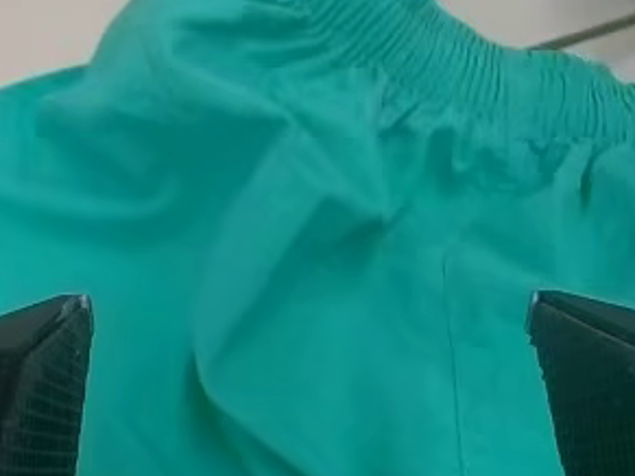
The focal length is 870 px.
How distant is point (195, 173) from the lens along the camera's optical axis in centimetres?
22.6

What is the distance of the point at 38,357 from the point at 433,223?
16.4 centimetres

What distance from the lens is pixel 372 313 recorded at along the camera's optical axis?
8.54 inches

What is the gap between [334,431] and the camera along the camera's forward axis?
19.5cm

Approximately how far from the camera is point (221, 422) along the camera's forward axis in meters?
0.196

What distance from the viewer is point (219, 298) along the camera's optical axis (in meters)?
0.206

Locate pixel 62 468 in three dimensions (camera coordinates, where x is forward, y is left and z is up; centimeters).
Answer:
(8.6, 2.6, -2.4)

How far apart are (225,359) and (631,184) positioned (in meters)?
0.115

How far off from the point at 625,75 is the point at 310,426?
17.5 centimetres

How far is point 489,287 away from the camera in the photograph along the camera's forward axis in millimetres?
215

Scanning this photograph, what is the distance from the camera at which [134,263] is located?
0.224m

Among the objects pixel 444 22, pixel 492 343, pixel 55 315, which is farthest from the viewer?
pixel 444 22

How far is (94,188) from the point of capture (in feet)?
0.765

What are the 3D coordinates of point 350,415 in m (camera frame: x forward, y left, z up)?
(0.198, -0.007, -0.041)

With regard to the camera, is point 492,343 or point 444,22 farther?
point 444,22

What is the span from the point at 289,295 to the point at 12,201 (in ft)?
0.281

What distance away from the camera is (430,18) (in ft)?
0.851

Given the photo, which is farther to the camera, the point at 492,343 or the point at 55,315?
the point at 492,343

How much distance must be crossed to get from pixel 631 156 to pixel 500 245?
0.161 ft

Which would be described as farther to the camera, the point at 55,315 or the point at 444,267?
the point at 444,267

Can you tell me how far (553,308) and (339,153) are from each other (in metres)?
0.130

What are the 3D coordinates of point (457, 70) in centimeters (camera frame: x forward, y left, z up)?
(25.6, -4.0, 4.9)

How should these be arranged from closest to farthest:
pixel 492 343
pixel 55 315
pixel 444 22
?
pixel 55 315 → pixel 492 343 → pixel 444 22
